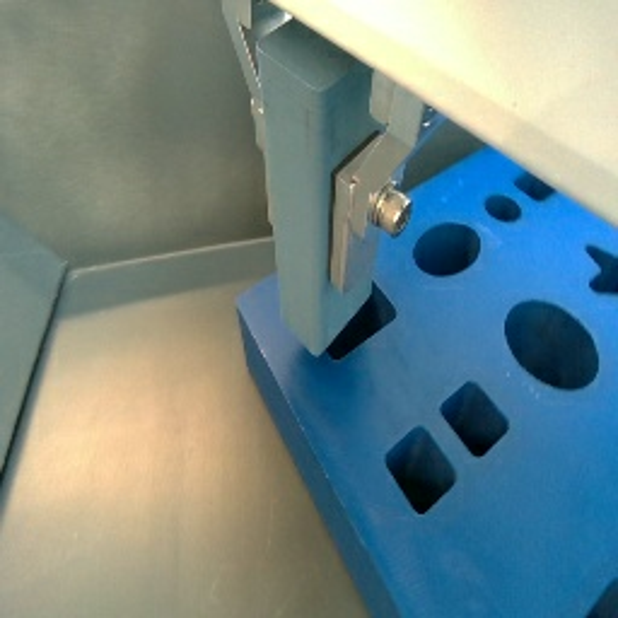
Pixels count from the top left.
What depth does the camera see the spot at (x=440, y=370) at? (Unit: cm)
Looks like 18.1 centimeters.
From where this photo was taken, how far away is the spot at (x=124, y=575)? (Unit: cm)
Roughly 18.5 centimeters from the viewpoint.
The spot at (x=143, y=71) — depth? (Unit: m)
Roughly 0.254 meters.
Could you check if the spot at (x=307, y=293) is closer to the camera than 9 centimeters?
no
